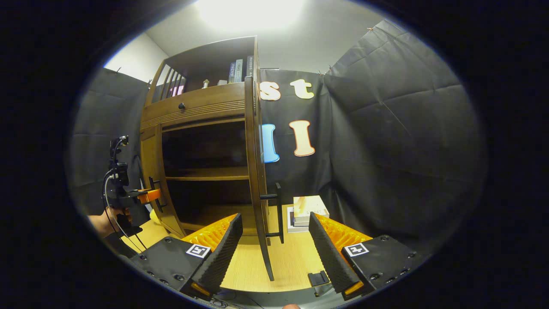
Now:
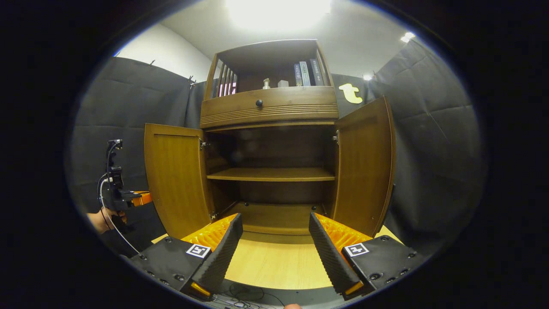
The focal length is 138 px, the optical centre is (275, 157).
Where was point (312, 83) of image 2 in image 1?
[242, 80]
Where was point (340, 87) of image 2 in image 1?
[291, 83]
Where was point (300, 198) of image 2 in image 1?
[246, 198]
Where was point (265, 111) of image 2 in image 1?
[186, 113]
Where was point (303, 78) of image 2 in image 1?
[235, 76]
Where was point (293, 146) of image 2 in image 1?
[232, 145]
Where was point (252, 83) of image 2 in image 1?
[197, 85]
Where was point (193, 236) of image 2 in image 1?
on the gripper
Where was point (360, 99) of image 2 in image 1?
[312, 94]
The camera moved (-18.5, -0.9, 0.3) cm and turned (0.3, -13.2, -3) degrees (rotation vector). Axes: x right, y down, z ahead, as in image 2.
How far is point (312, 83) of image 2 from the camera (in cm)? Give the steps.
Same point in image 1: (242, 80)
Lens distortion: too large to triangulate
Estimated depth ≈ 58.7 cm
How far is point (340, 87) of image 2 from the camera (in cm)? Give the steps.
Same point in image 1: (291, 83)
Lens distortion: too large to triangulate
Estimated depth ≈ 109.3 cm
